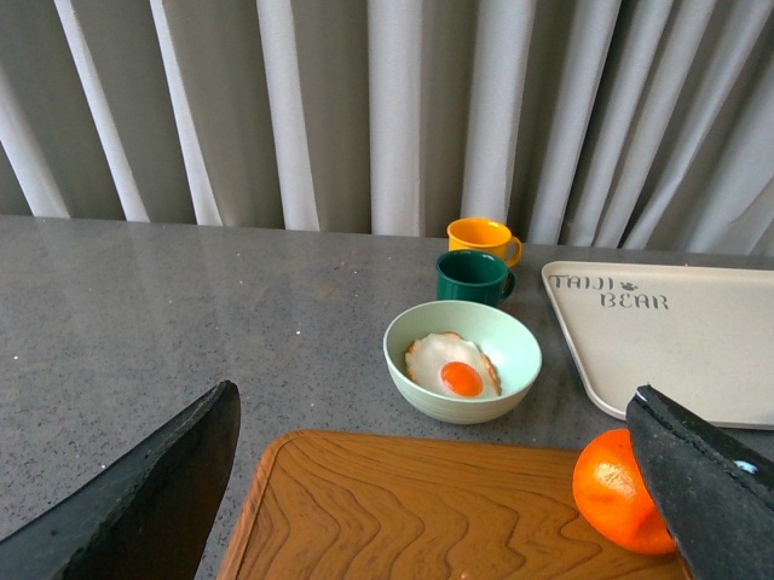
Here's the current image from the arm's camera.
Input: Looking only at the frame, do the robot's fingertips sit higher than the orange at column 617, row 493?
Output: Yes.
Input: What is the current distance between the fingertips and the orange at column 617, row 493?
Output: About 237 millimetres.
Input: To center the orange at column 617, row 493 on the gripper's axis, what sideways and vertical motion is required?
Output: Right: 126 millimetres; down: 170 millimetres.
